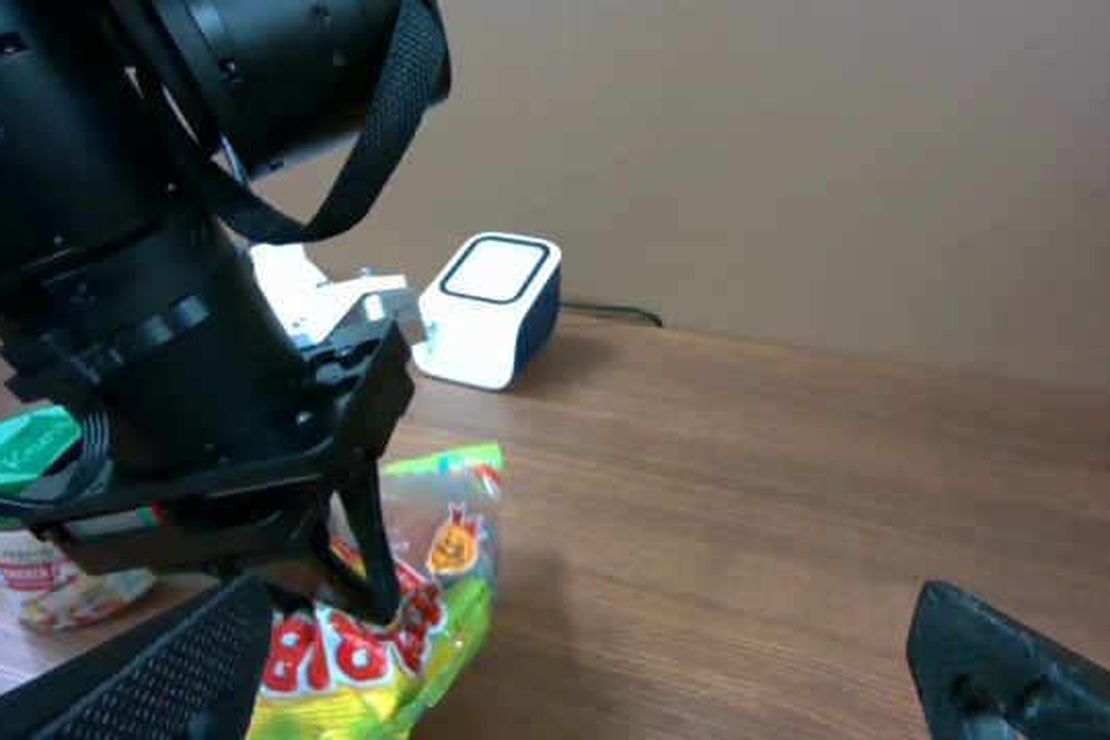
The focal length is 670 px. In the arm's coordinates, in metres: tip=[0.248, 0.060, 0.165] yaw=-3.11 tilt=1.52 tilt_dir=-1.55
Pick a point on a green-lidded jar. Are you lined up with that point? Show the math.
Green-lidded jar: at (58, 597)
Where the gripper would land if lowered vertically: below the picture
Offset right in the picture ~ -0.227 m
Offset up in the picture ~ 0.141 m
Picture right, in the arm's axes = (cos(yaw), sin(yaw)) = (cos(-3.11), sin(-3.11)) = (-1.000, -0.032)
Picture up, in the arm's axes = (-sin(yaw), cos(yaw)) = (0.032, -1.000)
Move = offset right * picture right + offset up * picture up = -0.227 * (-1.000, -0.032) + 0.141 * (0.032, -1.000) = (0.232, -0.134) m
New position = tip + move = (0.248, 0.060) + (0.232, -0.134) = (0.480, -0.074) m
Length of the move = sqrt(0.232**2 + (-0.134)**2) = 0.268 m
Lined up (within 0.02 m)? 0.268 >= 0.02, so no
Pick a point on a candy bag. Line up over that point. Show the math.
Candy bag: at (356, 675)
Where the gripper would land if lowered vertically: below the picture
Offset right in the picture ~ -0.071 m
Offset up in the picture ~ 0.076 m
Picture right, in the arm's axes = (cos(yaw), sin(yaw)) = (cos(-3.11), sin(-3.11)) = (-1.000, -0.032)
Picture up, in the arm's axes = (-sin(yaw), cos(yaw)) = (0.032, -1.000)
Move = offset right * picture right + offset up * picture up = -0.071 * (-1.000, -0.032) + 0.076 * (0.032, -1.000) = (0.073, -0.074) m
New position = tip + move = (0.248, 0.060) + (0.073, -0.074) = (0.321, -0.014) m
Length of the move = sqrt(0.073**2 + (-0.074)**2) = 0.104 m
Lined up before the move (within 0.02 m)? 0.104 >= 0.02, so no
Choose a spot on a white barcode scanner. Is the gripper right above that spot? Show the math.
White barcode scanner: at (488, 305)
Where the gripper would land if lowered vertically: below the picture
Offset right in the picture ~ -0.073 m
Offset up in the picture ~ 0.401 m
Picture right, in the arm's axes = (cos(yaw), sin(yaw)) = (cos(-3.11), sin(-3.11)) = (-1.000, -0.032)
Picture up, in the arm's axes = (-sin(yaw), cos(yaw)) = (0.032, -1.000)
Move = offset right * picture right + offset up * picture up = -0.073 * (-1.000, -0.032) + 0.401 * (0.032, -1.000) = (0.086, -0.399) m
New position = tip + move = (0.248, 0.060) + (0.086, -0.399) = (0.334, -0.339) m
Length of the move = sqrt(0.086**2 + (-0.399)**2) = 0.408 m
Lined up (within 0.02 m)? 0.408 >= 0.02, so no
